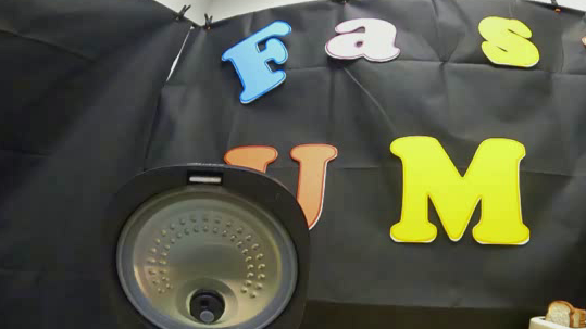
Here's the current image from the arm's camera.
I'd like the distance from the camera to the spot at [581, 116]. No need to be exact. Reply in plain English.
Seen from the camera, the spot at [581, 116] lies at a depth of 0.65 m.
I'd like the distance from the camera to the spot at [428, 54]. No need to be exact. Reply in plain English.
Seen from the camera, the spot at [428, 54] lies at a depth of 0.87 m.
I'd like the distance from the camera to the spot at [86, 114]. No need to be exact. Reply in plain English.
Seen from the camera, the spot at [86, 114] lies at a depth of 0.86 m.
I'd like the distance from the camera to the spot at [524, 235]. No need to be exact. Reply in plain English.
Seen from the camera, the spot at [524, 235] lies at a depth of 0.62 m.
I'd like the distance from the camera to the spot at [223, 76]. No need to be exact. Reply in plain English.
Seen from the camera, the spot at [223, 76] lies at a depth of 1.10 m.
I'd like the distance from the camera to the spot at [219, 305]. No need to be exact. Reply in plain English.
Seen from the camera, the spot at [219, 305] lies at a depth of 0.32 m.
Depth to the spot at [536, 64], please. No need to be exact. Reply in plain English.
From the viewpoint of this photo, the spot at [536, 64] is 0.74 m away.
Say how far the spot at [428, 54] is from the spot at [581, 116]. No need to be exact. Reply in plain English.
Taking depth into account, the spot at [428, 54] and the spot at [581, 116] are 0.44 m apart.
